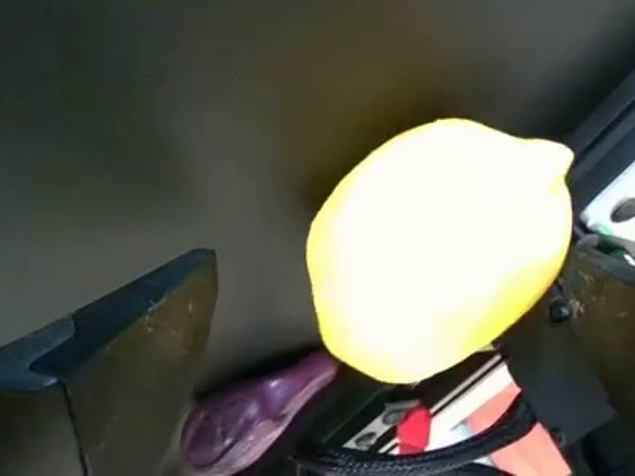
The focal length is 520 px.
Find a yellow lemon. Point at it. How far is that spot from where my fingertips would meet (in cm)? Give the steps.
Where the fingertips would meet: pixel (407, 280), depth ~ 10.9 cm
Yellow lemon: pixel (440, 232), depth ~ 10.0 cm
Forward = object depth - fingertip depth = 10.0 - 10.9 = -0.9 cm
Right of the fingertips ~ 0.6 cm
Down from the fingertips ~ -1.1 cm
Distance = sqrt(forward**2 + right**2 + down**2) = sqrt((-0.9)**2 + 0.6**2 + (-1.1)**2) = 1.5 cm
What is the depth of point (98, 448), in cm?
6.5
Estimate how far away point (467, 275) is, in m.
0.101
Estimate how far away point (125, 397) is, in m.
0.071
